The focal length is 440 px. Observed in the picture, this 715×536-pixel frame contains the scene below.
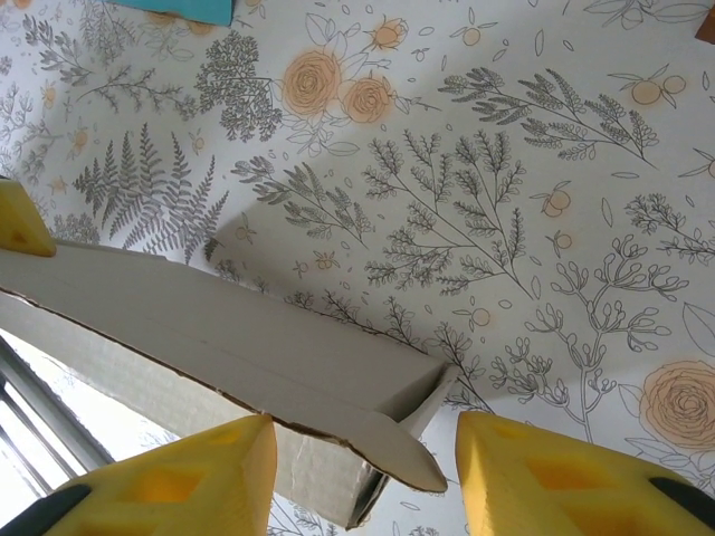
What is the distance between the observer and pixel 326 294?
261mm

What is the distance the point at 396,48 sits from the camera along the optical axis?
9.72 inches

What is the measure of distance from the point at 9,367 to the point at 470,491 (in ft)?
1.48

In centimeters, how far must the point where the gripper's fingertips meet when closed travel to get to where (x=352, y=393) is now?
4.6

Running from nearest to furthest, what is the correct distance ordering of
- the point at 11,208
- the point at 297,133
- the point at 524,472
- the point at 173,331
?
the point at 524,472 → the point at 173,331 → the point at 11,208 → the point at 297,133

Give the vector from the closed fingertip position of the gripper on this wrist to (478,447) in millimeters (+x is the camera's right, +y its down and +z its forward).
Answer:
(20, -4, -16)

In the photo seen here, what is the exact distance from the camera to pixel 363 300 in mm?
252

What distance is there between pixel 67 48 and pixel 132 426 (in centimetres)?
31.2

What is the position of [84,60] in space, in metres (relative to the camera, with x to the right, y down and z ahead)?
(-0.225, -0.168, 0.350)

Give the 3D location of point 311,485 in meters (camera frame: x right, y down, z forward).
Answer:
(-0.013, 0.056, 0.111)

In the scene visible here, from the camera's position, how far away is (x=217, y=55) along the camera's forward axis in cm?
29.7

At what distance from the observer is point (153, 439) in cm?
31.4

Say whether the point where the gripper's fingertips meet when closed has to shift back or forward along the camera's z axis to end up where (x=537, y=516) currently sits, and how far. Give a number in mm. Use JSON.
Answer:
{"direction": "back", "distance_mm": 38}

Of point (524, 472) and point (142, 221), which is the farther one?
point (142, 221)

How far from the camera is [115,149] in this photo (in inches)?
13.15

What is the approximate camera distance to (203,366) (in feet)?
0.42

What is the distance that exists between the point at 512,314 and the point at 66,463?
14.37 inches

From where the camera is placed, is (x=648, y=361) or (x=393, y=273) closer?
(x=648, y=361)

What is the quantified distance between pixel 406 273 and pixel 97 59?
0.31m

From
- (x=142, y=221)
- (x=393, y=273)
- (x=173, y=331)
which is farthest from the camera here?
(x=142, y=221)

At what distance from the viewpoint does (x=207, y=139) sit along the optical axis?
11.77 inches

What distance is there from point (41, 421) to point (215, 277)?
232mm

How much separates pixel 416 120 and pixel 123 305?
0.567ft

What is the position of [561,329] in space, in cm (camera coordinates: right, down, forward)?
(9.8, 3.0, 21.1)

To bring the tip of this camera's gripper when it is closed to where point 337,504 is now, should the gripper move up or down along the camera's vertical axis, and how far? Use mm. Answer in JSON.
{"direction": "down", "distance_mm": 23}

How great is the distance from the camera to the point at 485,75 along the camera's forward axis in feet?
0.75

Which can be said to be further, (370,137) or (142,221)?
(142,221)
